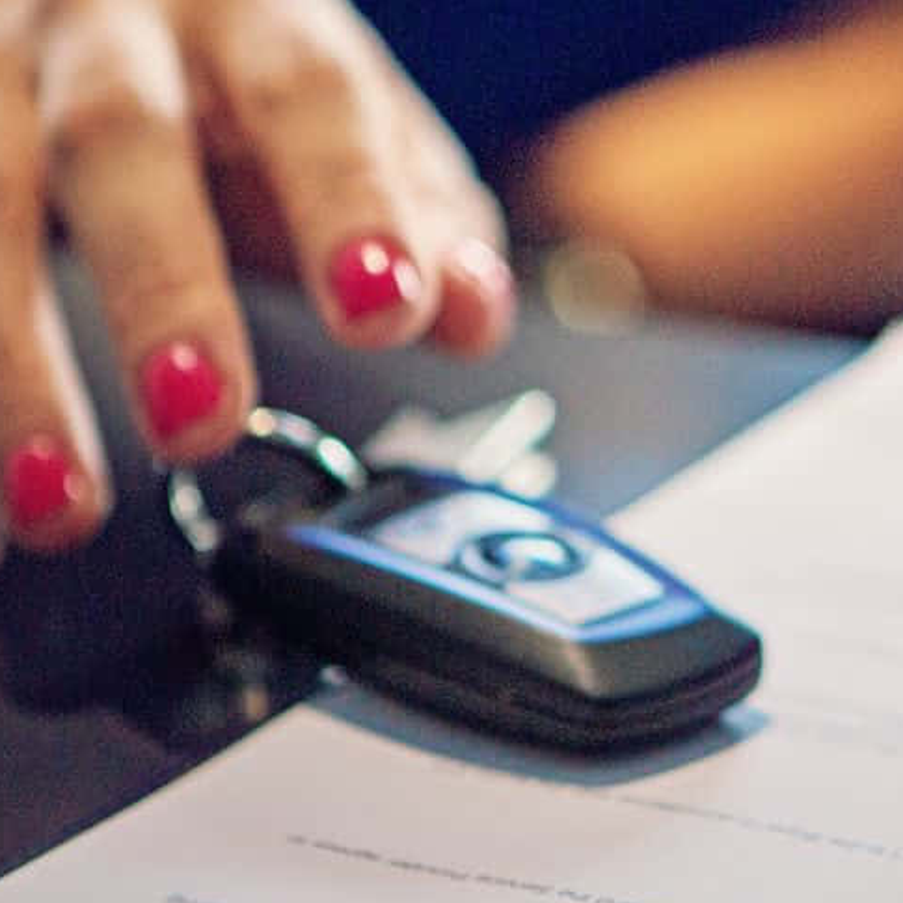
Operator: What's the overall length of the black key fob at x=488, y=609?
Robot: 73 millimetres, roughly.
